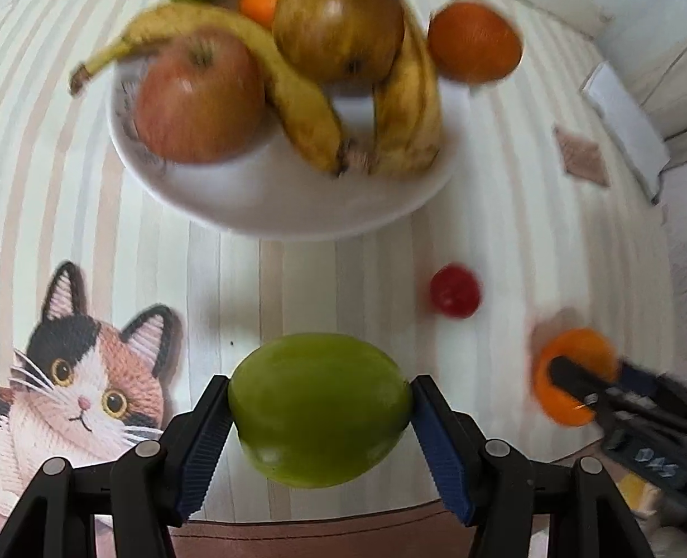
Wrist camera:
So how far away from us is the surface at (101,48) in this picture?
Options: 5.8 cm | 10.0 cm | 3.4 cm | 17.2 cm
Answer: 17.2 cm
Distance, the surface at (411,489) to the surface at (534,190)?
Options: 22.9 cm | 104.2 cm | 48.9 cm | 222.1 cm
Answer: 22.9 cm
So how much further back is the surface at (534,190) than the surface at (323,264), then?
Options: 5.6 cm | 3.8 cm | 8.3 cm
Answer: 3.8 cm
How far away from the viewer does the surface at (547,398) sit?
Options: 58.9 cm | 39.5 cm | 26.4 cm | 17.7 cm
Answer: 17.7 cm
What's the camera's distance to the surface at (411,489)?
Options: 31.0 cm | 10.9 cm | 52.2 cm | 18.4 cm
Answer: 18.4 cm
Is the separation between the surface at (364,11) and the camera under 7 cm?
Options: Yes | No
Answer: No
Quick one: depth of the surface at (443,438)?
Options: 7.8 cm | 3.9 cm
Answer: 7.8 cm
